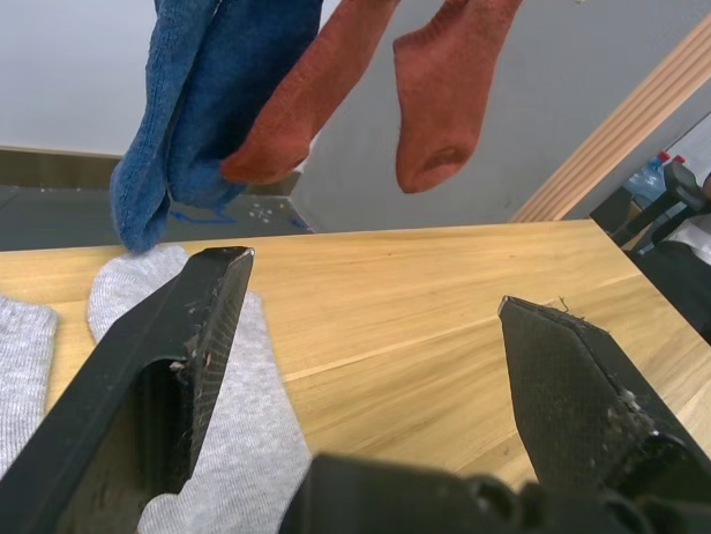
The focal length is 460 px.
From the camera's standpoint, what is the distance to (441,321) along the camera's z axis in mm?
354

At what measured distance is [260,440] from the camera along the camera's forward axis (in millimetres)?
232

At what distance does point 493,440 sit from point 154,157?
258 millimetres

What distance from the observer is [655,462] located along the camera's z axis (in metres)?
0.061

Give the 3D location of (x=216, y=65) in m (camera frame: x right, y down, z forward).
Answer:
(-0.059, -0.084, 0.189)

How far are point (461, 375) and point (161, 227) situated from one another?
21.9 centimetres

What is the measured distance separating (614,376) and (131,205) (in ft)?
0.664

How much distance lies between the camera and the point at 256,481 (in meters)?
0.216

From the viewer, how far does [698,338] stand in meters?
0.474

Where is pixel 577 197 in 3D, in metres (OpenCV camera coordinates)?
(0.275, -0.086, 0.568)

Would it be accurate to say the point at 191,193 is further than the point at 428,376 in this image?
No

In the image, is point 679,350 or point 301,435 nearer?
point 301,435

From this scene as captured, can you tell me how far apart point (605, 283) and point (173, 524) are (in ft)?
1.475

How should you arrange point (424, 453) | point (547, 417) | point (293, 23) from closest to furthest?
point (547, 417)
point (293, 23)
point (424, 453)

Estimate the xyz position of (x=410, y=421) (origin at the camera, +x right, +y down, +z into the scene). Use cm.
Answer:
(3.3, 9.6, 28.2)

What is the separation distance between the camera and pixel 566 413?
7.7 centimetres

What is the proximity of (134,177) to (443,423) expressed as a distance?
8.91 inches

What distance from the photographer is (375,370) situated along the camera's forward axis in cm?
29.9

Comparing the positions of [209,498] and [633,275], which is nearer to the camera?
[209,498]

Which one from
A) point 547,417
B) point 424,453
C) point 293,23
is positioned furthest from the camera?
point 424,453

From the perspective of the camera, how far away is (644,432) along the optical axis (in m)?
0.062

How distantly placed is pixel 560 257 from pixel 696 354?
0.532 feet

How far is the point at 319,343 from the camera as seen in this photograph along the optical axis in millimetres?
298
